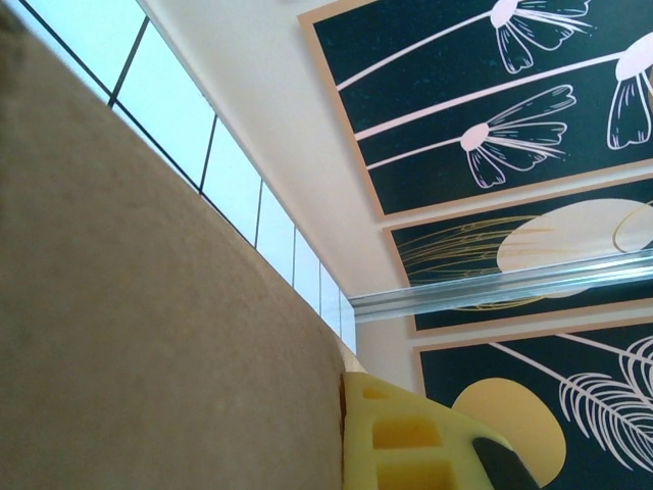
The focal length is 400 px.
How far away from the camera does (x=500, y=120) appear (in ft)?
1.508

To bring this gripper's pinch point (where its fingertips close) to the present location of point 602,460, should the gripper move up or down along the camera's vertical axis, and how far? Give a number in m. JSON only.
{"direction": "down", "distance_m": 0.290}

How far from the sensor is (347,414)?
0.071m

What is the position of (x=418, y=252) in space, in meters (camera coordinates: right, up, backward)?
(0.163, -0.009, -0.699)

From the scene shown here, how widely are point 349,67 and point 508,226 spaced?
1.264 feet

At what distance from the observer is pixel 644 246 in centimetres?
69.2

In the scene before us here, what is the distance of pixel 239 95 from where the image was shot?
1.372ft

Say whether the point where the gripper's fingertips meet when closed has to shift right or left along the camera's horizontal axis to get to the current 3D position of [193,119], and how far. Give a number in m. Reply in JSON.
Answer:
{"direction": "left", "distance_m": 0.115}

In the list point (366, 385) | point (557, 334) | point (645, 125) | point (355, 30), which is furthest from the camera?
point (557, 334)

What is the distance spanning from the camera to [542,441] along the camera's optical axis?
643 mm

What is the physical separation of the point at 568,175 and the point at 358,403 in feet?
1.894

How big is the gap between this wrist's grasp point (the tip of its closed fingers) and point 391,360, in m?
0.729

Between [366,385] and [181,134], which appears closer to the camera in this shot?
[366,385]

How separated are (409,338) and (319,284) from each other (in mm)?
285

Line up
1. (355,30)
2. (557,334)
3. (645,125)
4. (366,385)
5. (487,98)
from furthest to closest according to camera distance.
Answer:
(557,334)
(645,125)
(487,98)
(355,30)
(366,385)

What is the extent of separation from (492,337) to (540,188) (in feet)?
1.025

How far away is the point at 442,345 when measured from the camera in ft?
2.525

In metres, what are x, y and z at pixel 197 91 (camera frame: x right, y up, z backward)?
(-0.116, 0.142, -0.365)

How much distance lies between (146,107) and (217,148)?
95mm

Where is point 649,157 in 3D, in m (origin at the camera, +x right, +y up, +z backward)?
(0.416, 0.115, -0.512)

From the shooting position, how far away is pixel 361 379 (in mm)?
86

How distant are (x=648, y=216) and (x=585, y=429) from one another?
347 millimetres

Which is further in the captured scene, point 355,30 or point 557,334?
point 557,334

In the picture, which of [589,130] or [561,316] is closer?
[589,130]

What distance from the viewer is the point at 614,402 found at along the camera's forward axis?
63.7cm

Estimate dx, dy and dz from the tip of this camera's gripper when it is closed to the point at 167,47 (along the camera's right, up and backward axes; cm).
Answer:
(-13.1, 20.0, -23.8)

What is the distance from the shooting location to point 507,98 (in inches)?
17.09
